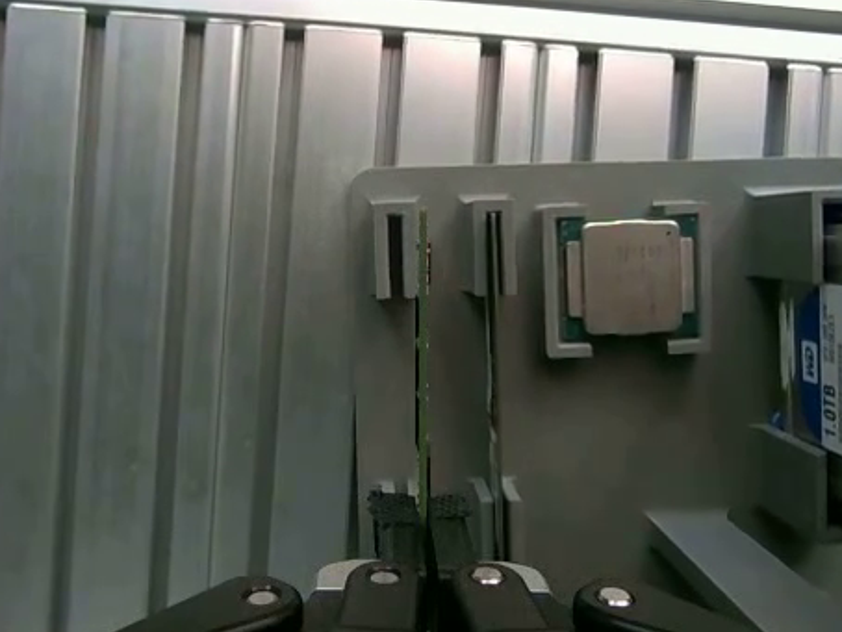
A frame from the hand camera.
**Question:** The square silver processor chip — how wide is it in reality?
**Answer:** about 0.038 m

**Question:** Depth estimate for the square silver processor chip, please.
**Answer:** about 0.279 m

